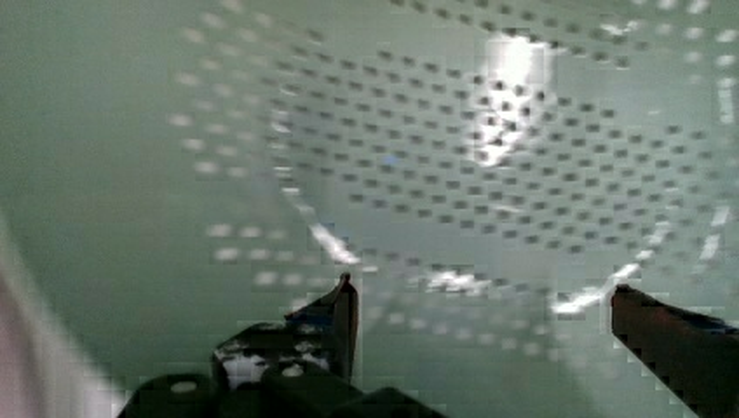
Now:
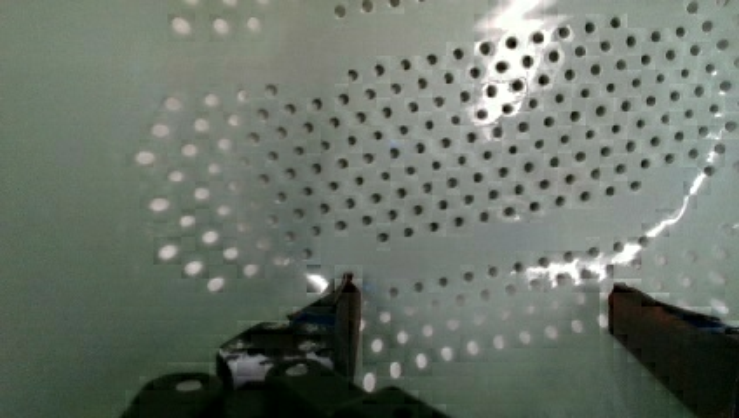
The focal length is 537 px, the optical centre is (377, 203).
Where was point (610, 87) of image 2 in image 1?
out of view
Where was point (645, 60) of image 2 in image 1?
out of view
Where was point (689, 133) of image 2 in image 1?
out of view
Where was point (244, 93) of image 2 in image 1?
out of view
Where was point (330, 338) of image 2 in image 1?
on the gripper
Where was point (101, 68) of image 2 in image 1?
out of view
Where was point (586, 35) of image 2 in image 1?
out of view
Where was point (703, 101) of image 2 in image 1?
out of view
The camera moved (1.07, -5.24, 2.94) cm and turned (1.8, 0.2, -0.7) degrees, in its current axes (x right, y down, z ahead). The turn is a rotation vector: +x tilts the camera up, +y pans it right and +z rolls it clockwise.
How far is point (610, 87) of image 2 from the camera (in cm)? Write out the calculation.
In image 1: out of view, so can't triangulate
Depth by eye: about 17.3 cm
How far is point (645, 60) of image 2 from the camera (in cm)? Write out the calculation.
In image 1: out of view, so can't triangulate
Depth by eye: about 17.2 cm
